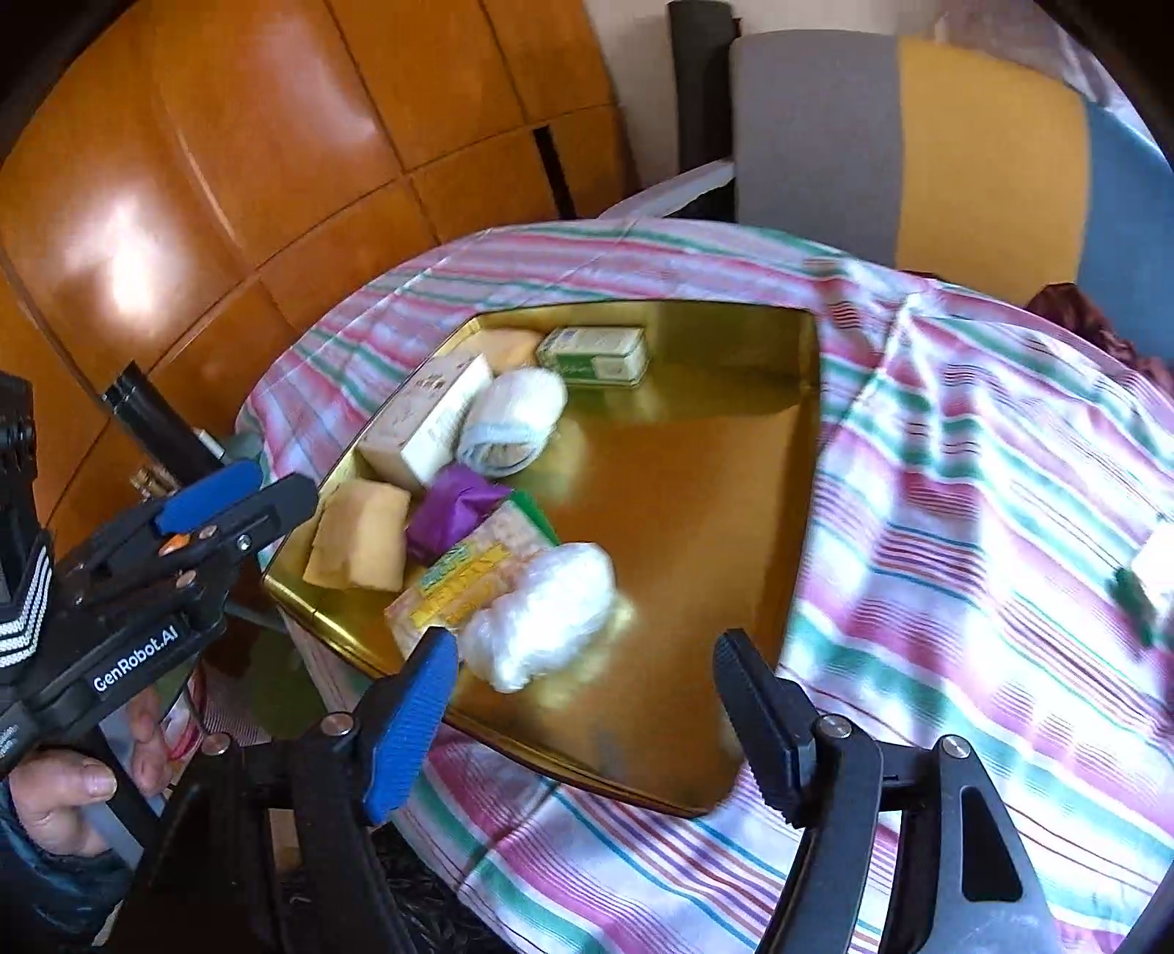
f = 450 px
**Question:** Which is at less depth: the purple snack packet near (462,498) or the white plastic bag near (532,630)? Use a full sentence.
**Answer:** The purple snack packet near (462,498) and the white plastic bag near (532,630) differ in depth, and the closer of them is the white plastic bag.

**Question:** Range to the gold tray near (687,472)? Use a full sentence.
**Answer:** From the viewpoint of this photo, the gold tray near (687,472) is 25.4 centimetres away.

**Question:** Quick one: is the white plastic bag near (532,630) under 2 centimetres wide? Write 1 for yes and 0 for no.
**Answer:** 0

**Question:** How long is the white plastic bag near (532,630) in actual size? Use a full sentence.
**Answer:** The overall length of the white plastic bag near (532,630) works out to 7.5 centimetres.

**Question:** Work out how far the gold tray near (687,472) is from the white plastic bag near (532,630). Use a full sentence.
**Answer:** The estimated distance from the white plastic bag near (532,630) to the gold tray near (687,472) is 13.2 centimetres.

